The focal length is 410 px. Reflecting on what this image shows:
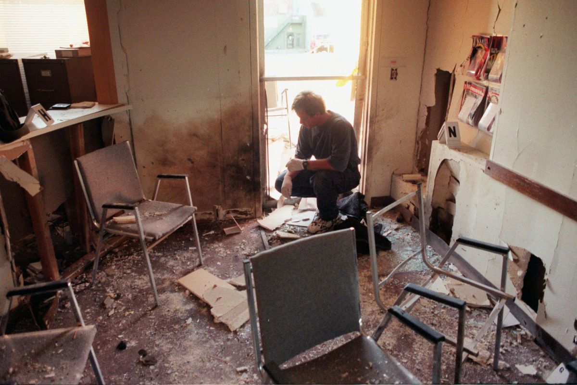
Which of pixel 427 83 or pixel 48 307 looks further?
pixel 427 83

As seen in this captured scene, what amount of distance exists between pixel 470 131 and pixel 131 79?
2704 mm

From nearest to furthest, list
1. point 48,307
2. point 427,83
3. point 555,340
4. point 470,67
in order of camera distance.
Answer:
point 555,340, point 48,307, point 470,67, point 427,83

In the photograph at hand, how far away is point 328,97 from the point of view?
4.29 m

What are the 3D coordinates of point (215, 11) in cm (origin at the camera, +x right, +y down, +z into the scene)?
(-57, -142, 322)

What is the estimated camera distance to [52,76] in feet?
11.1

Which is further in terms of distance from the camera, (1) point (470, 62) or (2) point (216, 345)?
(1) point (470, 62)

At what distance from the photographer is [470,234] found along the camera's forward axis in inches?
109

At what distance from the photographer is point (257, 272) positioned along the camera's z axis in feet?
4.54

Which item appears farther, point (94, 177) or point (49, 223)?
point (49, 223)

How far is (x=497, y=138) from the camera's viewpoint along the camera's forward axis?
2398mm

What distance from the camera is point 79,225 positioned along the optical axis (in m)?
3.13

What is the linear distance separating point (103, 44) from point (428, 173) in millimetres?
2767

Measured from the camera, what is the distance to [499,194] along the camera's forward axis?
2436mm

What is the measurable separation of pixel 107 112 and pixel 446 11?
9.14ft

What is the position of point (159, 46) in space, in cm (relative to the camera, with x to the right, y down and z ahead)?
(-102, -116, 324)

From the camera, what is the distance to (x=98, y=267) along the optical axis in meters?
3.02

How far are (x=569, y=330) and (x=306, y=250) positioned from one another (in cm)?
146

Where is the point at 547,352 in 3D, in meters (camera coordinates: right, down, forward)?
(1.36, 0.84, 2.15)

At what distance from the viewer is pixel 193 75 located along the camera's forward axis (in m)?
3.36

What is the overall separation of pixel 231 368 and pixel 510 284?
167cm

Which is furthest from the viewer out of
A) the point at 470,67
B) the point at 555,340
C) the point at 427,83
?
the point at 427,83

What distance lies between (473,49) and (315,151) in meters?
1.42
